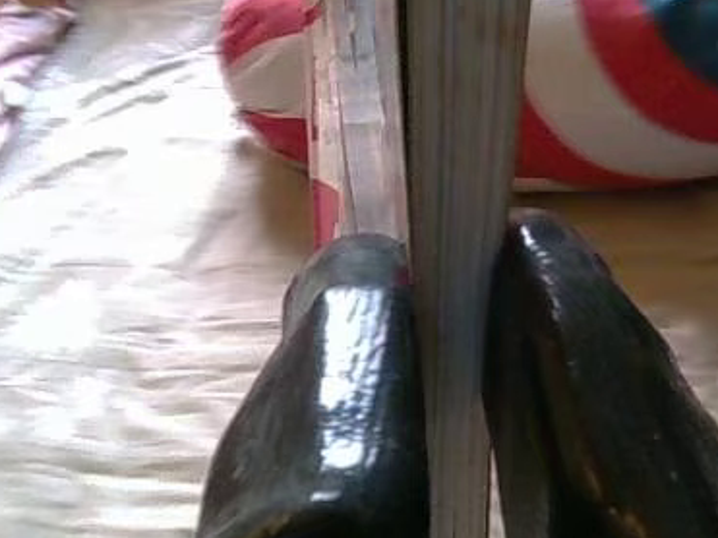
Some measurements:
Between the spot at (x=401, y=39) and the spot at (x=45, y=271), the one that comes first in depth is the spot at (x=401, y=39).
Measured from the camera, the spot at (x=111, y=113) is 98.9 cm away.
Depth-wise, the spot at (x=86, y=31) exceeds the spot at (x=457, y=182) by 112.7 cm.
Along the camera's viewing axis, the spot at (x=564, y=24) is 61.4 cm out.
